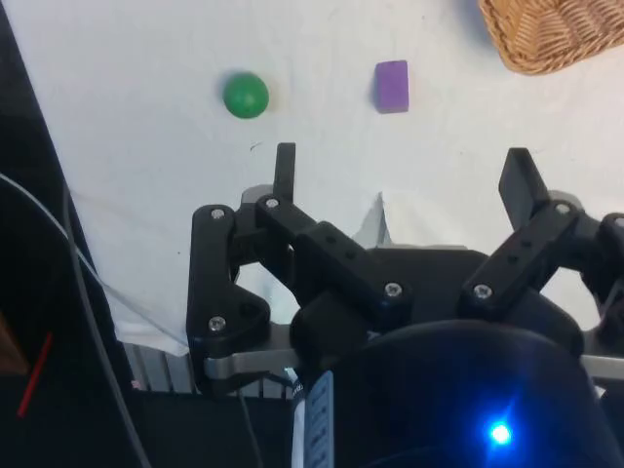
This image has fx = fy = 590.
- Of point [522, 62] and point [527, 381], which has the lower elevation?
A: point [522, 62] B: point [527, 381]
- A
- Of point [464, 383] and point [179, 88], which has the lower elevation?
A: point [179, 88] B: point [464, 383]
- A
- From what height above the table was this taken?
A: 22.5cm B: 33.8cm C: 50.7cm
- C
